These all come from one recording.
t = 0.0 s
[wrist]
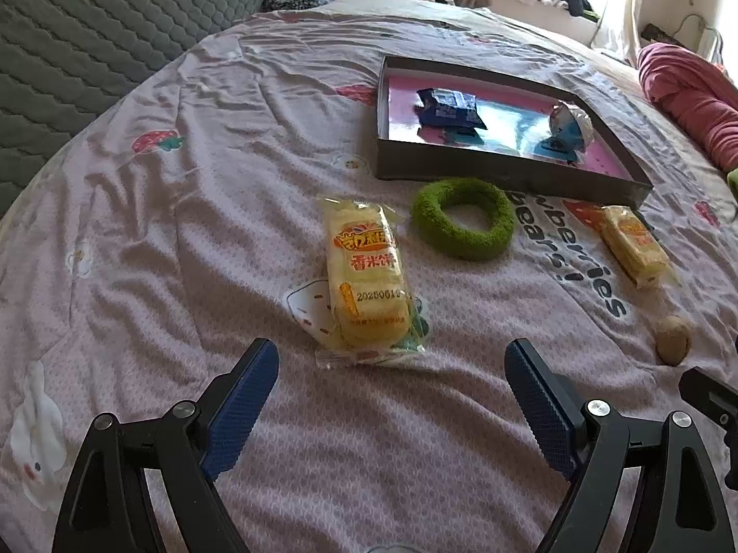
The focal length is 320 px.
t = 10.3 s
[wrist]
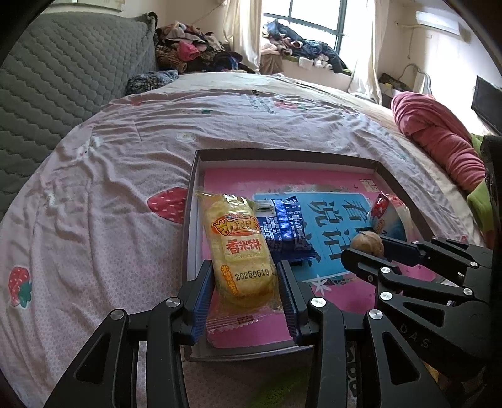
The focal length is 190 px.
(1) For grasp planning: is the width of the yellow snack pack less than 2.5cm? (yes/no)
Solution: No
